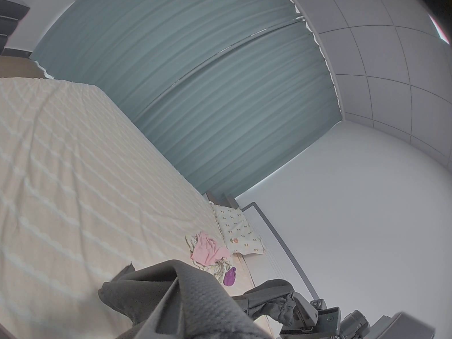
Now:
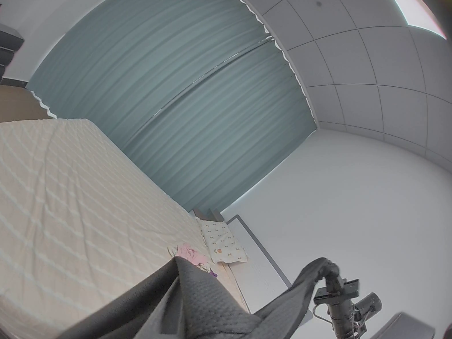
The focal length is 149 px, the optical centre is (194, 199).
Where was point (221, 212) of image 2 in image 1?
[236, 198]
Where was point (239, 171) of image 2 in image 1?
[259, 156]
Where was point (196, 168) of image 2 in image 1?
[214, 148]
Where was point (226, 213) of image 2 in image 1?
[241, 200]
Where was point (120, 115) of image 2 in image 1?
[132, 84]
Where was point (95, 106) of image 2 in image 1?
[105, 74]
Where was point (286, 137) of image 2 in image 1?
[311, 124]
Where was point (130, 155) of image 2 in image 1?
[142, 128]
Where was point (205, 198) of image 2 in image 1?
[220, 182]
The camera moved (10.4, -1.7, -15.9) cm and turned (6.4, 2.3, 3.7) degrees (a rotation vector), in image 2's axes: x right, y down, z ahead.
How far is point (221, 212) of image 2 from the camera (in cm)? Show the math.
In image 1: (236, 198)
Lens distortion: small
With the camera's turn undone = (236, 198) rotated by (-6.4, -2.3, -3.7) degrees = (230, 212)
Parallax in x = 230 - 221 = 9 px, too small to triangulate
Depth by eye ≈ 229.4 cm
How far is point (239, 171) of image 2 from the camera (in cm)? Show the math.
In image 1: (259, 156)
Lens distortion: too large to triangulate
Depth by eye ≈ 209.5 cm
